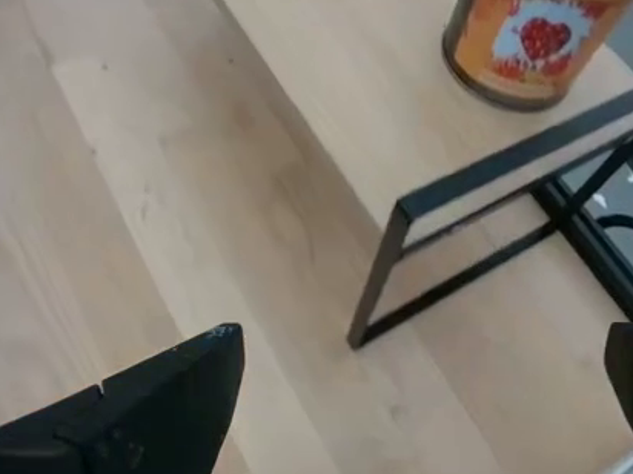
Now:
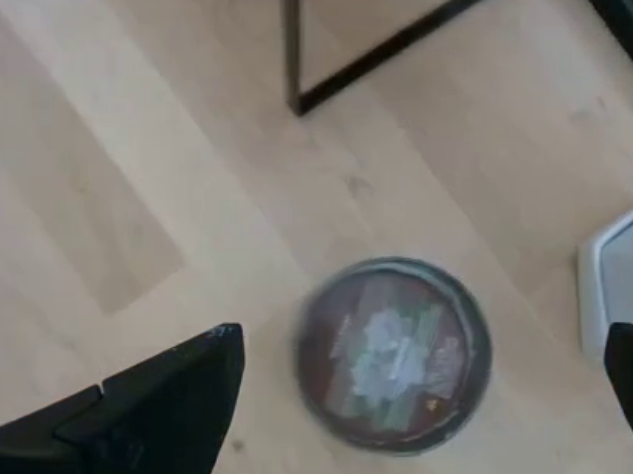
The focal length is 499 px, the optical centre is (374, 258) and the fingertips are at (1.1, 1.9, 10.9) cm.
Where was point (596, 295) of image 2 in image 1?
out of view
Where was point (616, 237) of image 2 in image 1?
out of view
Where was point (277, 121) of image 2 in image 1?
[337, 354]
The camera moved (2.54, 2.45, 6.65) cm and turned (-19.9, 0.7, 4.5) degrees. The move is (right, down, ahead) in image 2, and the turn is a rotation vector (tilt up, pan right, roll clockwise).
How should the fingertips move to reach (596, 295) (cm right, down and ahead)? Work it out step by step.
Same point in image 1: out of view, so can't triangulate
Depth ≈ 27.6 cm
Right of the camera = (x - centre x) × depth / focal length = (596 - 374) × 27.6 / 499 = 12.3 cm
Down from the camera = (y - centre y) × depth / focal length = (295 - 258) × 27.6 / 499 = 2.0 cm
From the fingertips = (right, down, depth) - fingertips = (12.3, 2.0, 27.6) - (1.1, 1.9, 10.9) = (11.2, 0.1, 16.7) cm
Would the fingertips close on that exact spot? no
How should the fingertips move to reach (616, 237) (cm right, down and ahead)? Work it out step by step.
Same point in image 1: out of view, so can't triangulate
Depth ≈ 28.0 cm
Right of the camera = (x - centre x) × depth / focal length = (616 - 374) × 28.0 / 499 = 13.6 cm
Down from the camera = (y - centre y) × depth / focal length = (237 - 258) × 28.0 / 499 = -1.2 cm
From the fingertips = (right, down, depth) - fingertips = (13.6, -1.2, 28.0) - (1.1, 1.9, 10.9) = (12.5, -3.1, 17.1) cm
Would the fingertips close on that exact spot? no
